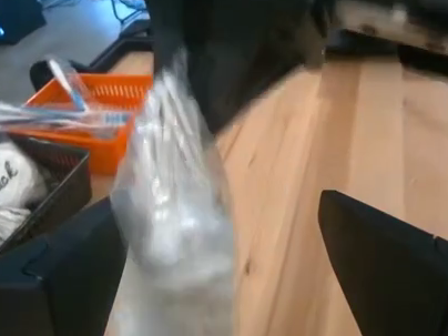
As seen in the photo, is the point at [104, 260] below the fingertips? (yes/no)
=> Yes.
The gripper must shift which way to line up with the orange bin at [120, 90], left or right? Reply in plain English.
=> Compared with the jaws, the orange bin at [120, 90] is off to the left.
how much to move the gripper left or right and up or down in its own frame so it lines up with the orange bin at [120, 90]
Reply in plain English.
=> To line the gripper up with the orange bin at [120, 90] in its own frame, it should move 105 millimetres left and 32 millimetres down.
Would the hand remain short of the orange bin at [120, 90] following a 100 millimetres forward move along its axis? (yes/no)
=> Yes
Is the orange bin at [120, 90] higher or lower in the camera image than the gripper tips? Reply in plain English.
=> In the camera image, the orange bin at [120, 90] appears higher than the gripper tips.
